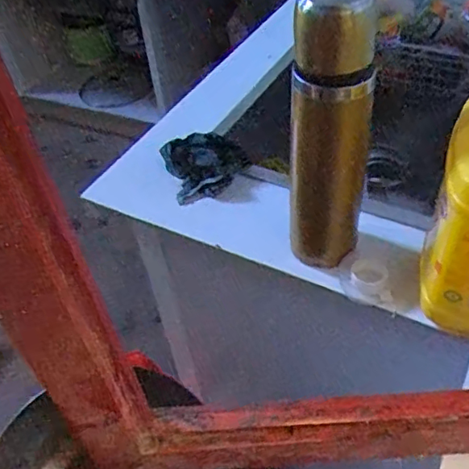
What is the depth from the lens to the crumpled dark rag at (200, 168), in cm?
77.5
